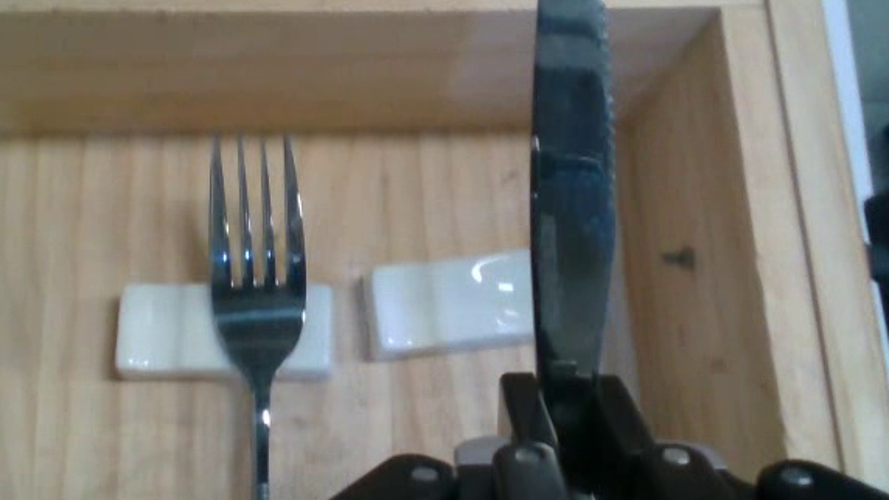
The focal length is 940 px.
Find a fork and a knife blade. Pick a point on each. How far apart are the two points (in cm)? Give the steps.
Fork: at (255, 292), depth ~ 33.2 cm
Knife blade: at (574, 182), depth ~ 17.6 cm
Difference across the image ~ 8.6 cm
Depth difference = 33.2 - 17.6 = 15.6 cm
Distance = sqrt(difference across the image**2 + depth difference**2) = sqrt(8.6**2 + 15.6**2) = 17.8 cm
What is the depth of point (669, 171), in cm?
33.7
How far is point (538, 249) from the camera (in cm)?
17.8
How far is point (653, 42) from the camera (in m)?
0.316
